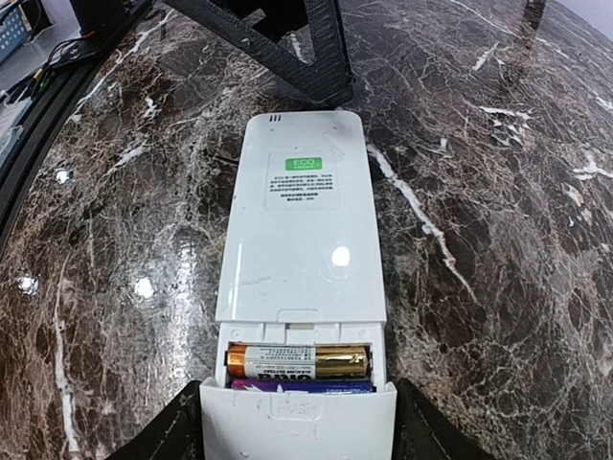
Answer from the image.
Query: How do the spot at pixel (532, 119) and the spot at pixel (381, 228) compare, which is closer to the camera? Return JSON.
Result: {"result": "spot at pixel (381, 228)"}
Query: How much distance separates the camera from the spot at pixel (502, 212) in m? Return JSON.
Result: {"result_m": 0.133}
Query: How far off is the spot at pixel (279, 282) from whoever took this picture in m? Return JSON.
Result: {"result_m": 0.104}
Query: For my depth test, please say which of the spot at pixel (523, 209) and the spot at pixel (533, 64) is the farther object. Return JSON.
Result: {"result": "spot at pixel (533, 64)"}
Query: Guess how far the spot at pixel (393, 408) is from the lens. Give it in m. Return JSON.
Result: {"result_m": 0.080}
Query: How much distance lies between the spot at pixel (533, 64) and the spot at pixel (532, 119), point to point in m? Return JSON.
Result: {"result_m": 0.103}
